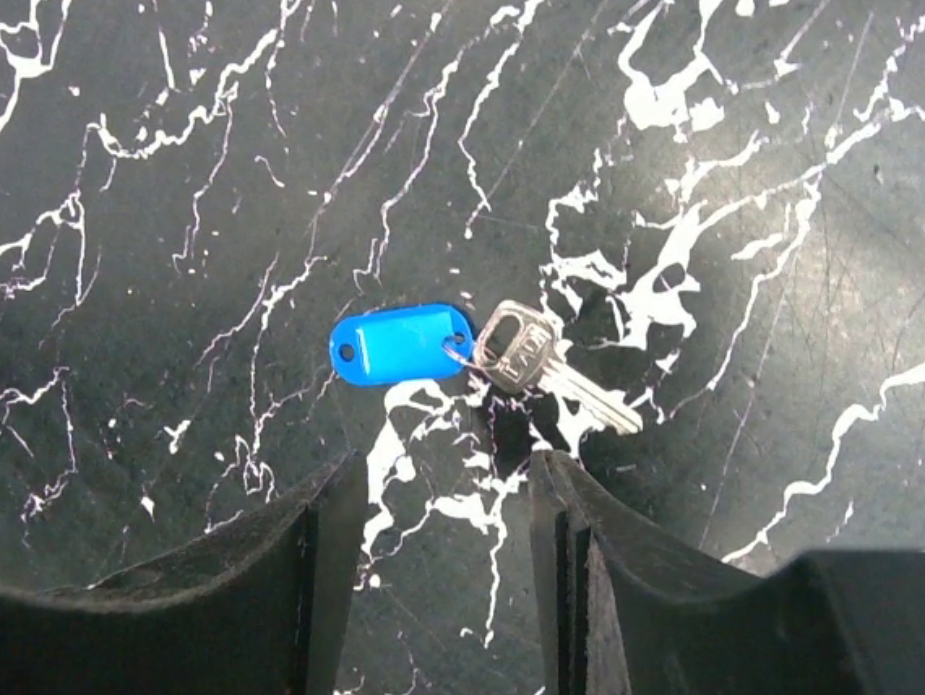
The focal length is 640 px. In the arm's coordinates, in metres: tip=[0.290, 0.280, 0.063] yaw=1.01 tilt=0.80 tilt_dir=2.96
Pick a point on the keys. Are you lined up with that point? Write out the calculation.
Keys: pixel (510, 349)
Going straight down, the gripper lands at: (504, 422)
Gap right in the image ≈ 0.001 m
Gap up in the image ≈ 0.022 m
Image right, in the arm's axes = (cos(yaw), sin(yaw)) = (cos(1.01), sin(1.01)) = (0.532, 0.847)
Image up, in the arm's axes = (-sin(yaw), cos(yaw)) = (-0.847, 0.532)
Move = gap right × image right + gap up × image up = 0.001 × (0.532, 0.847) + 0.022 × (-0.847, 0.532) = (-0.018, 0.013) m
Target = tip + move = (0.290, 0.280) + (-0.018, 0.013) = (0.272, 0.293) m
Distance to move = √((-0.018)² + 0.013²) = 0.022 m
Lined up (within 0.02 m)? 0.022 ≥ 0.02, so no
